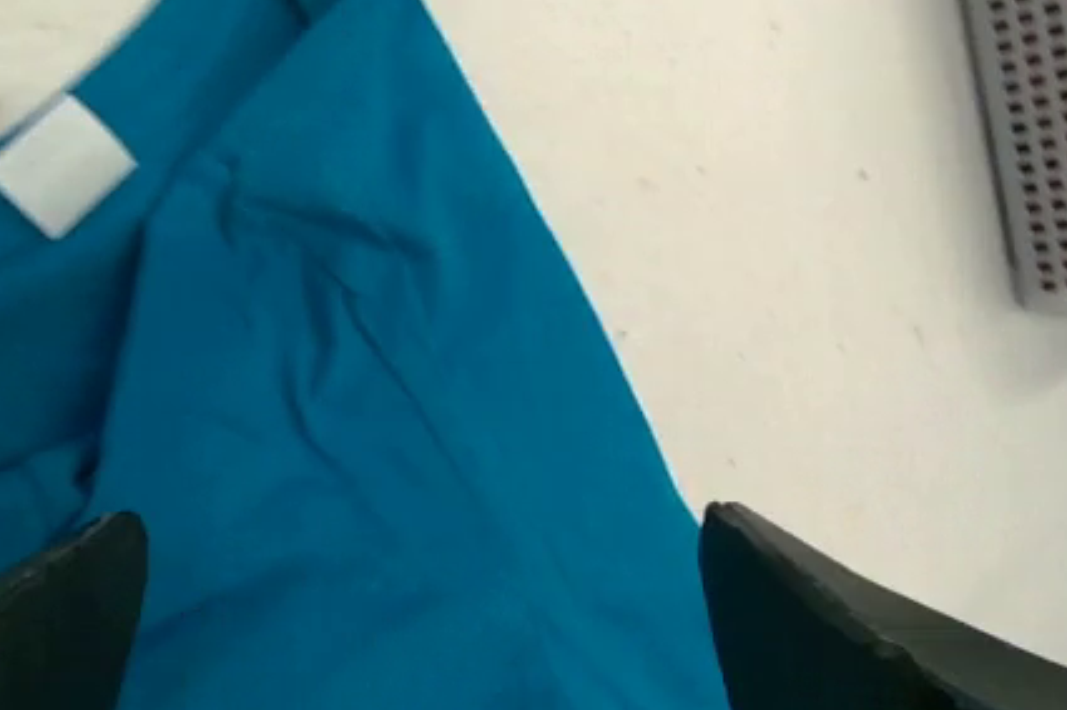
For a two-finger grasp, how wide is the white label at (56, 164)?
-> 2.8 cm
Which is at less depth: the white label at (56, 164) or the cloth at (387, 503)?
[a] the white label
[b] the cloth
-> a
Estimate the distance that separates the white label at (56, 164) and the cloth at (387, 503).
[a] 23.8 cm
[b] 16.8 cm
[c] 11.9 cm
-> c
